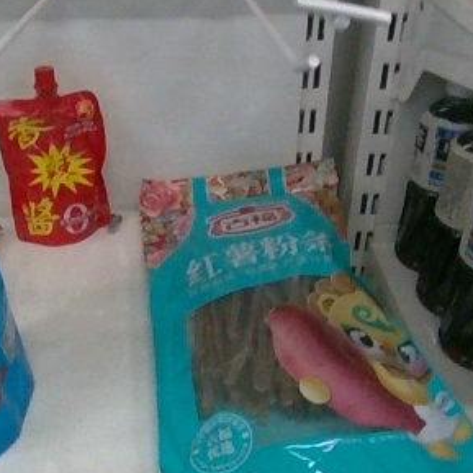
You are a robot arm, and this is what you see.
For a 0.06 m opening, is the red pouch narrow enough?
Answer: No.
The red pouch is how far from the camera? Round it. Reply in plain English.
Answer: 0.61 m from the camera.
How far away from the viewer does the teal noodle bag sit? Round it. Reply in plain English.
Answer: Somewhere near 0.44 m.
